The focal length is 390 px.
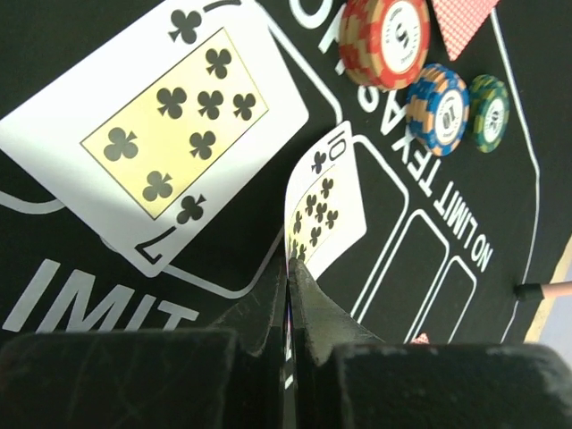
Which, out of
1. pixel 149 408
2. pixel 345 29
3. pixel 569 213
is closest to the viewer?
pixel 149 408

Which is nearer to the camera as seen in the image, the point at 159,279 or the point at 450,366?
the point at 450,366

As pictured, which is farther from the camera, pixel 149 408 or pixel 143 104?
pixel 143 104

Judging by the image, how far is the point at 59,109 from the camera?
102mm

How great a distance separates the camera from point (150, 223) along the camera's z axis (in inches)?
4.95

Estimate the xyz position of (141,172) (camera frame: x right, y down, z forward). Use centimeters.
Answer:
(-4.4, -1.3, 12.0)

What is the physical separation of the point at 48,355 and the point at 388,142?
0.187 meters

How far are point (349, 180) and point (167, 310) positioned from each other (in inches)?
3.87

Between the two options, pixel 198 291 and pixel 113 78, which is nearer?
pixel 113 78

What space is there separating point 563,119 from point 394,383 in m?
0.454

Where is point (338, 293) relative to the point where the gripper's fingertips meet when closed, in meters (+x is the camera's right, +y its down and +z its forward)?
(0.027, 0.013, 0.055)

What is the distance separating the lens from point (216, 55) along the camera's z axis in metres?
0.126

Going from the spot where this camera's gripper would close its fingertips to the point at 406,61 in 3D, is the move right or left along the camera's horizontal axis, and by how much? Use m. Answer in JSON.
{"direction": "right", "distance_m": 0.050}

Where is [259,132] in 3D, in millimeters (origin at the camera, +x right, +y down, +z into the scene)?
(-10, -30, 145)

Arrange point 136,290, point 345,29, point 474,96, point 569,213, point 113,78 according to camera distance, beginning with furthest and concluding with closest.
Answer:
1. point 569,213
2. point 474,96
3. point 345,29
4. point 136,290
5. point 113,78

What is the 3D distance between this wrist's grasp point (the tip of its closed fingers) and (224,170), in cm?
5.0

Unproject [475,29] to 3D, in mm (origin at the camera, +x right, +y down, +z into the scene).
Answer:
(105, -102, 213)

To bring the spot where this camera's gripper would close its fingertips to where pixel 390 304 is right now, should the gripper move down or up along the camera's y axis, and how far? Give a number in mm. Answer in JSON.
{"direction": "down", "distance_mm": 28}

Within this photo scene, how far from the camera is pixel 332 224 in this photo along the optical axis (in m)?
0.182

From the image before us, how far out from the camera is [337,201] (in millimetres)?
180

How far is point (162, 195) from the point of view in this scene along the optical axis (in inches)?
4.96

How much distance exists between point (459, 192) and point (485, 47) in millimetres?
93

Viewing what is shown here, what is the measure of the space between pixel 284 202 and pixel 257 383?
0.367 ft

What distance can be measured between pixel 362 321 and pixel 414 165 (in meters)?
0.095

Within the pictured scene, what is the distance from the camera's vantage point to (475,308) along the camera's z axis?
0.350 metres

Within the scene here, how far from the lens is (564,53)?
336 millimetres

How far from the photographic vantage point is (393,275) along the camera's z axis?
0.236 m
